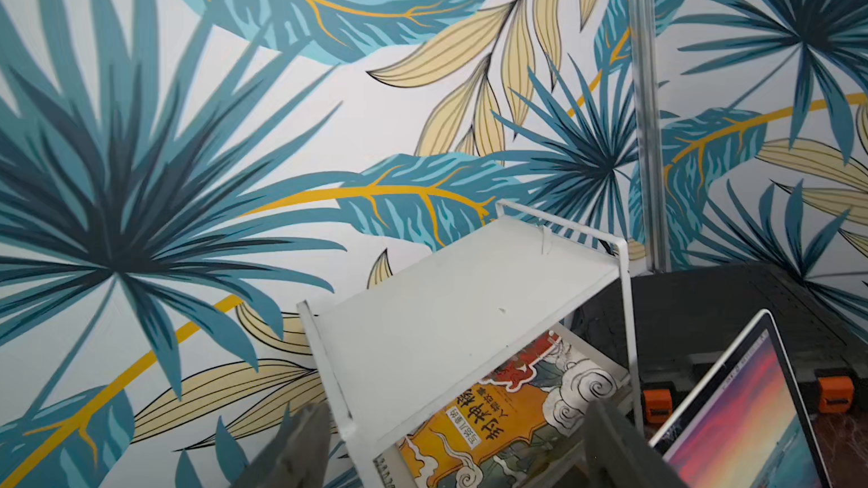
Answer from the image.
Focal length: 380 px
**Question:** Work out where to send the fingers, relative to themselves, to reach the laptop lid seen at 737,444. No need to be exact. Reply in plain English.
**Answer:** Measured from the fingertips in the gripper frame, the laptop lid seen at 737,444 lies 211 mm to the right, 188 mm down and 111 mm forward.

